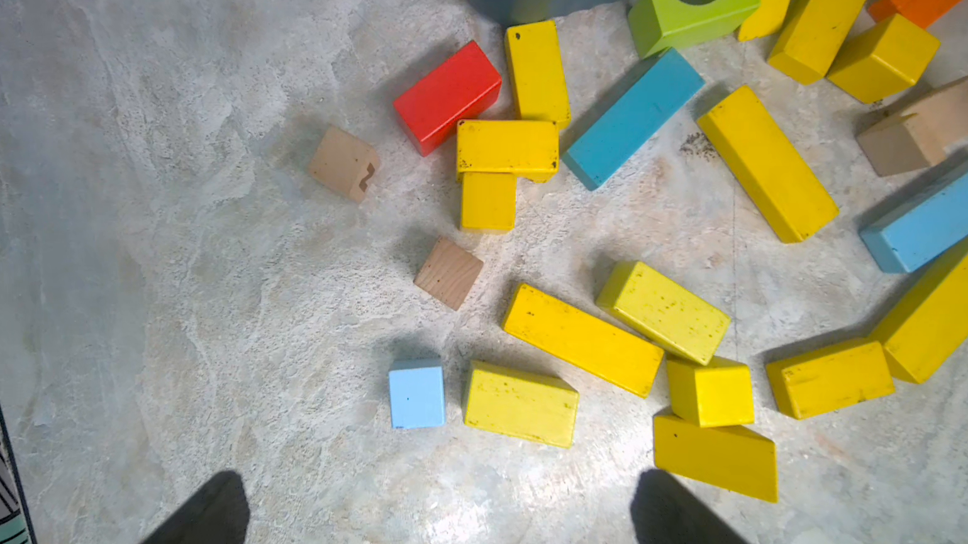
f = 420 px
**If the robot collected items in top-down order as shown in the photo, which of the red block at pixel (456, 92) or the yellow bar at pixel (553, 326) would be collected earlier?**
the red block

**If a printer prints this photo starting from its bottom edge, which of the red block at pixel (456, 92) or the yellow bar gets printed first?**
the yellow bar

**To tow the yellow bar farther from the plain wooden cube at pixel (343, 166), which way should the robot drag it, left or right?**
right

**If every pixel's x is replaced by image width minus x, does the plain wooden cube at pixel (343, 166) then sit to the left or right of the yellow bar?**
right

